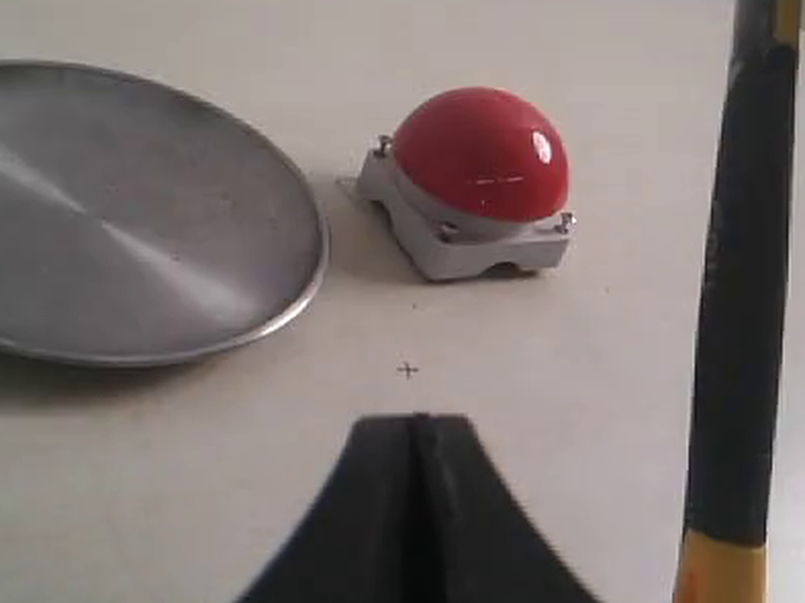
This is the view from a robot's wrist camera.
Does the plate at 60,213 appear to the left or to the right of the red button at 483,152 in the frame? -> Left.
Looking at the gripper camera image, is the red button at 483,152 narrower than 0.04 m? Answer yes or no. -> No.
